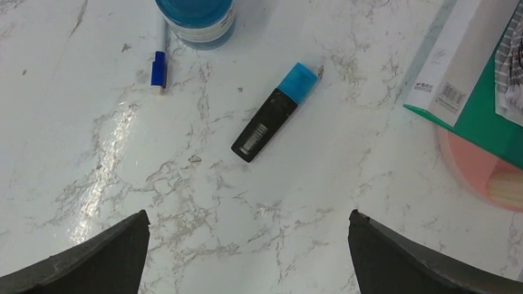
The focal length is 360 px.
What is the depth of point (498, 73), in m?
0.308
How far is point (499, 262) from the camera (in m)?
0.363
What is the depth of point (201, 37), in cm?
30.4
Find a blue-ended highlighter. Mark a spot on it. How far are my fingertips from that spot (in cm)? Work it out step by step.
Where the fingertips would meet: at (247, 223), depth ~ 14.9 cm
Blue-ended highlighter: at (299, 82), depth ~ 33.3 cm
Forward = object depth - fingertip depth = 33.3 - 14.9 = 18.4 cm
Right of the fingertips ~ 4.6 cm
Down from the fingertips ~ -10.6 cm
Distance = sqrt(forward**2 + right**2 + down**2) = sqrt(18.4**2 + 4.6**2 + (-10.6)**2) = 21.7 cm
